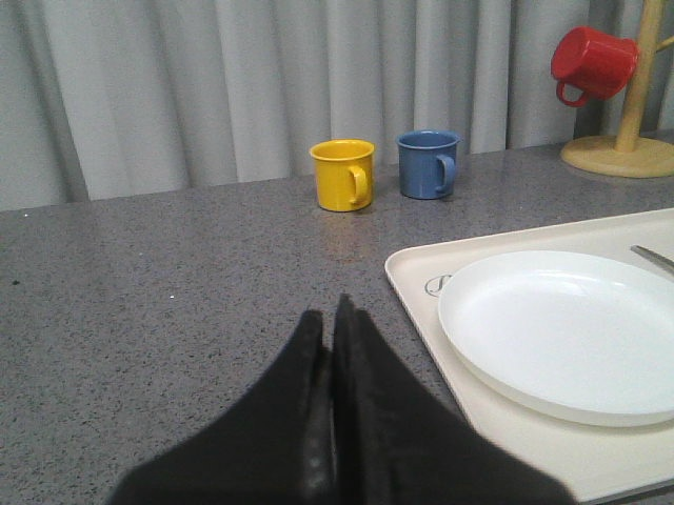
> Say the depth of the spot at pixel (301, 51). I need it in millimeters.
695 mm
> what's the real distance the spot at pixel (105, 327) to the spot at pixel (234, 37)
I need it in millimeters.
398 mm
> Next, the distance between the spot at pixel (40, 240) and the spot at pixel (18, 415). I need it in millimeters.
303 mm
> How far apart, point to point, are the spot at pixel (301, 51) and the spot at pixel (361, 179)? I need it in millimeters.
230 mm
